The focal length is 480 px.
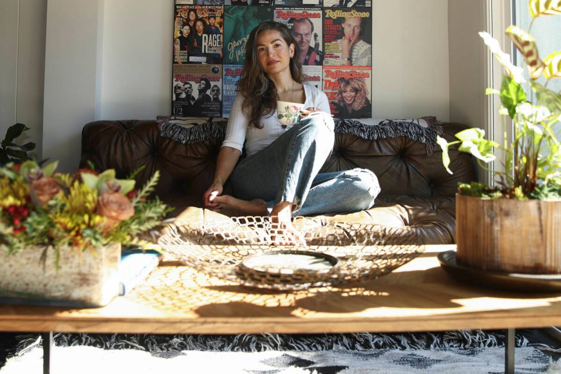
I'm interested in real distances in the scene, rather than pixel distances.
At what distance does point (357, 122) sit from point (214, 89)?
77 centimetres

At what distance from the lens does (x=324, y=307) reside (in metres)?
0.61

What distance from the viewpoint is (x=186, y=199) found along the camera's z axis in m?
1.95

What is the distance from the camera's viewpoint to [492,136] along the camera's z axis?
2125mm

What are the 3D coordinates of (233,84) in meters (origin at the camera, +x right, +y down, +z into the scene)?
(-0.24, -0.53, 2.48)

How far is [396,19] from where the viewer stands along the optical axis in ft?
8.33

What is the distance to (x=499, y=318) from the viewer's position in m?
0.58

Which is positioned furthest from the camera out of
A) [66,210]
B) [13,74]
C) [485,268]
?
[13,74]

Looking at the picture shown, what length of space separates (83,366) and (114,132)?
48.4 inches

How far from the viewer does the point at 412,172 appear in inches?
84.4

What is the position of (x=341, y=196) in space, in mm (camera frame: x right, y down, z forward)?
(215, 34, 1710)

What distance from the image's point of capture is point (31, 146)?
2.21 m

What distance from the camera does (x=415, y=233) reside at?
91 cm

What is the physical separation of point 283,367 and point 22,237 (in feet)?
2.34

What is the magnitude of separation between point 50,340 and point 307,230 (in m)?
0.56

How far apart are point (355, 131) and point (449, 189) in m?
0.48

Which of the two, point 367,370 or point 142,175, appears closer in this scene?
point 367,370

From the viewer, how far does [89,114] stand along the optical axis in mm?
2342

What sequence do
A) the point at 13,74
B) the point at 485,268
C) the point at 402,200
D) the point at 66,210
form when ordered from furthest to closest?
the point at 13,74
the point at 402,200
the point at 485,268
the point at 66,210

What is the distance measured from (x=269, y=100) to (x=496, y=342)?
126 cm

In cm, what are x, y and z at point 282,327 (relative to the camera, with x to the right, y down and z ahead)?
(0, 16, 56)

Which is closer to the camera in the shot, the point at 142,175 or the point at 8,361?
the point at 8,361

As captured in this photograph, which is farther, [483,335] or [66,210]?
[483,335]
